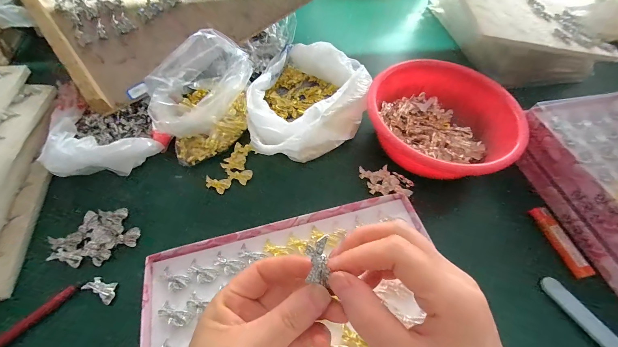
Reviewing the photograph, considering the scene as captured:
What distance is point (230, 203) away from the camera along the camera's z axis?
13.42 inches

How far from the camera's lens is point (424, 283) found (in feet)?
0.44

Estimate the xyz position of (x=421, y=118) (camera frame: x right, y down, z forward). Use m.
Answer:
(0.165, -0.080, 0.399)

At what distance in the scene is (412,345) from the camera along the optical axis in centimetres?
13.5

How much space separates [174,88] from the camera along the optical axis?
13.34 inches

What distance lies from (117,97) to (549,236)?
22.42 inches

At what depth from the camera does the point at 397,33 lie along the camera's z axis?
2.278 ft

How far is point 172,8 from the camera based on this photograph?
414mm

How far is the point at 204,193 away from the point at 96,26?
299 millimetres

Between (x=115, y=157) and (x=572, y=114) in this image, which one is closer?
(x=115, y=157)

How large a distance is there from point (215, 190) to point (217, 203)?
0.02 m

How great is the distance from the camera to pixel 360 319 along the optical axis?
0.14 metres

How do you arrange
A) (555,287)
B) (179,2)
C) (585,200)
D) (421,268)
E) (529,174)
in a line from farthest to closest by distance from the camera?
1. (179,2)
2. (529,174)
3. (585,200)
4. (555,287)
5. (421,268)

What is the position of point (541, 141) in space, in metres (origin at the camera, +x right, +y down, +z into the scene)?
(0.291, -0.040, 0.341)

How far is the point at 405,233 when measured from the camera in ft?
0.55

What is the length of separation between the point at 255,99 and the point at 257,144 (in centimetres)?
7.3

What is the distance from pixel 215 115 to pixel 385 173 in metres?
0.23

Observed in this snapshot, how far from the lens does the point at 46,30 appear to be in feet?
1.18

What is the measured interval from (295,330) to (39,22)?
50.1 cm

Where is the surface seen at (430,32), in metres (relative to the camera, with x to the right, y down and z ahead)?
(0.271, -0.315, 0.608)

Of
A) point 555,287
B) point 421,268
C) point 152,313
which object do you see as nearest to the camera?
point 421,268

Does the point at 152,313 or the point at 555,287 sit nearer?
the point at 152,313
